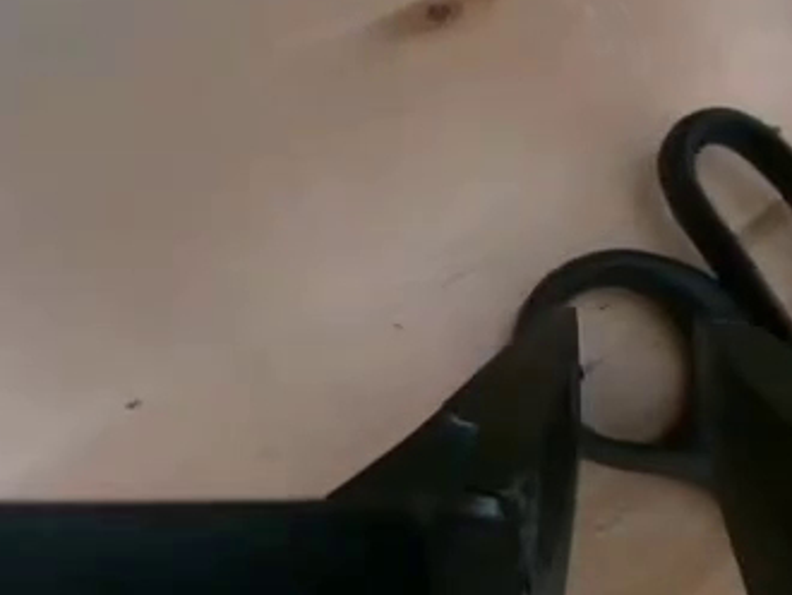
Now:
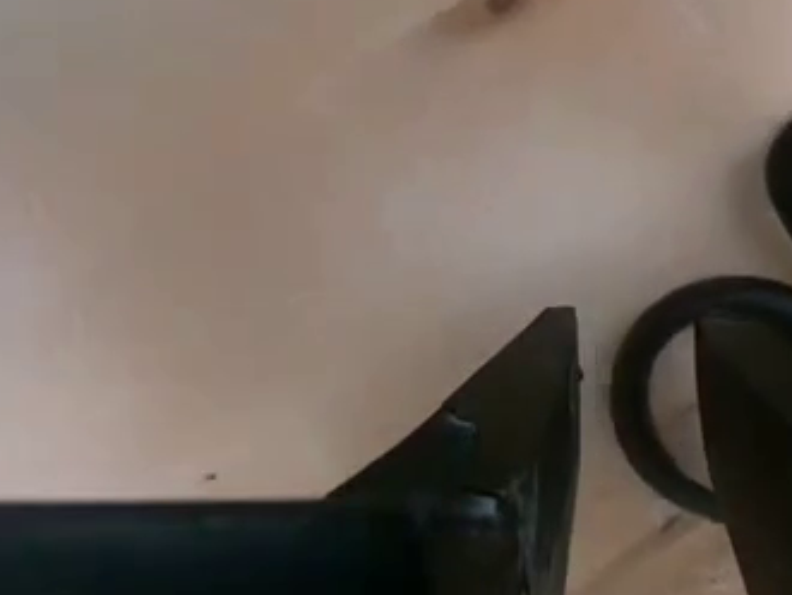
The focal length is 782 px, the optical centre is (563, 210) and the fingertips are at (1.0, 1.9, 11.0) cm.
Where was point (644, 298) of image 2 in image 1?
[544, 266]
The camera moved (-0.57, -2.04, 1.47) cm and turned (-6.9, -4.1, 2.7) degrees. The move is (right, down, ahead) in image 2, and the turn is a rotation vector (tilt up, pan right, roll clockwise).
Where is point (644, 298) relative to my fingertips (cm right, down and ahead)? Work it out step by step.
In image 1: (544, 266)
Lens distortion: small
With the camera's turn undone = (544, 266) rotated by (6.9, 4.1, -2.7) degrees = (600, 171)
Parallax in y = 171 - 298 = -127 px
Pixels from centre = 171 - 210 = -39 px
Depth = (focal length * move down - pixels from centre * move ahead) / parallax = (782 * (-2.04) - (-39) * 1.47) / (-127) = (-1595.28 - (-57.33)) / (-127) = -1537.95 / (-127) = 12.1 cm
Right of the camera = (x - centre x) * depth / focal length = (644 - 563) * 12.1 / 782 = 1.3 cm
Down from the camera = (y - centre y) * depth / focal length = (298 - 210) * 12.1 / 782 = 1.4 cm
Offset = (right, down, depth) - fingertips = (1.3, 1.4, 12.1) - (1.0, 1.9, 11.0) = (0.3, -0.5, 1.1) cm
Between the fingers? maybe
